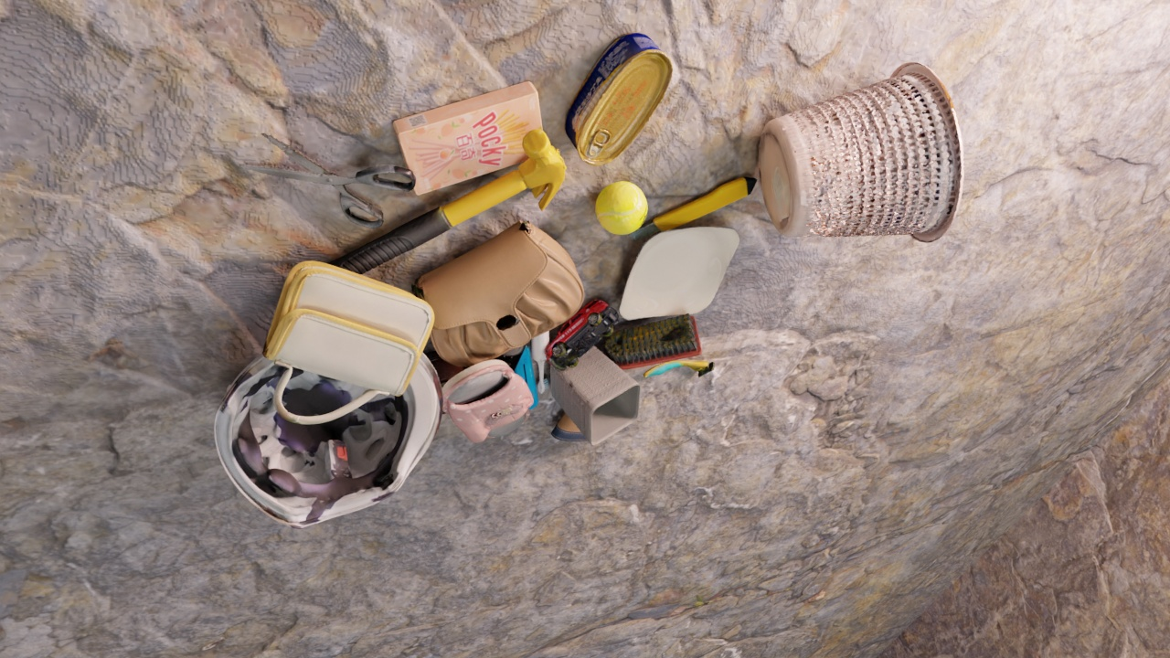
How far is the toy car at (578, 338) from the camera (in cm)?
119.5
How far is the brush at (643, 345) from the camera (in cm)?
125.4
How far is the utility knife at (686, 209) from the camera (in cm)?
113.0
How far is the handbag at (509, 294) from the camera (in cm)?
104.4
